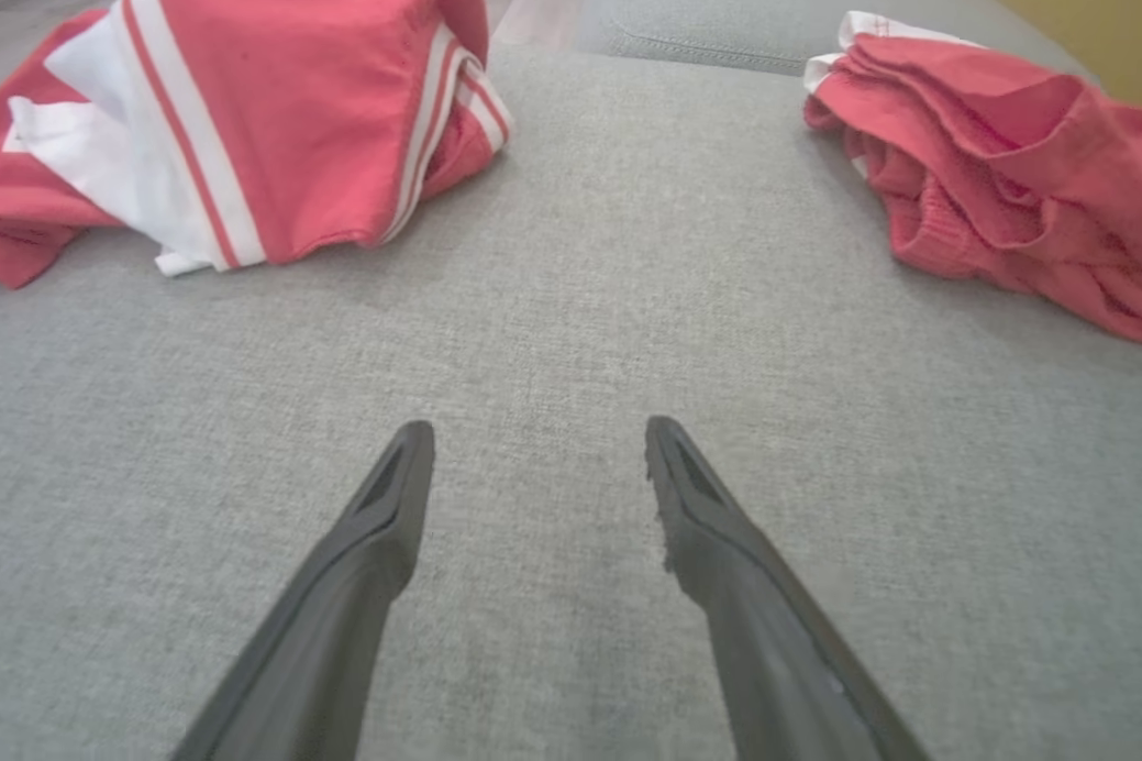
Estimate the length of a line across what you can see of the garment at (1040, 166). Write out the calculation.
Real span ~ 6.5 cm
Edge pixels: (1001, 285), (1070, 75)
Span in pixels = sqrt((1070 - 1001)**2 + (285 - 75)**2) = 221 px
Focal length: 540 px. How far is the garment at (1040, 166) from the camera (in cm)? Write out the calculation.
Distance = focal length * real span / span in pixels = 540 * 6.5 / 221 = 15.9 cm
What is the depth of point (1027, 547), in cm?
13.4
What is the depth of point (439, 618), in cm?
12.3
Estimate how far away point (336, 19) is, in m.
0.16
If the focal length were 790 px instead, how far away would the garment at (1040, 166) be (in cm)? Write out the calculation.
Distance = focal length * real span / span in pixels = 790 * 6.5 / 221 = 23.2 cm
